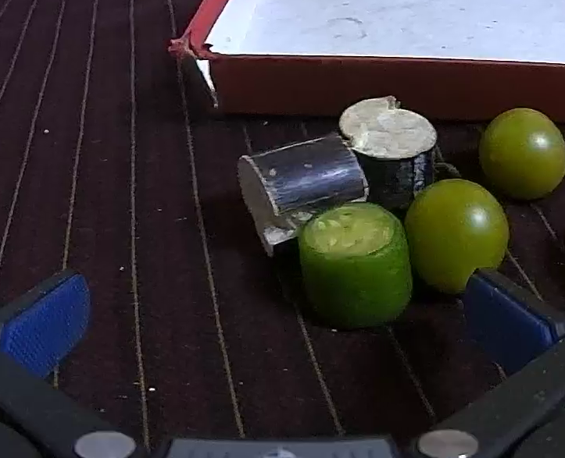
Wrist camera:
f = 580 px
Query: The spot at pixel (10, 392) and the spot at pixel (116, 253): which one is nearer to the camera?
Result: The spot at pixel (10, 392).
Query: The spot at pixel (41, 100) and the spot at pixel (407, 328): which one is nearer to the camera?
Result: The spot at pixel (407, 328).
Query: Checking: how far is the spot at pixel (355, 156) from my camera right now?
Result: 7.5 in.
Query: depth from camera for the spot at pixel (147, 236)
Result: 8.2 in.
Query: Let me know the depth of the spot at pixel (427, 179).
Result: 7.7 in.
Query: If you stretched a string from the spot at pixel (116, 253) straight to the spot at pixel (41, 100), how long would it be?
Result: 5.0 in.
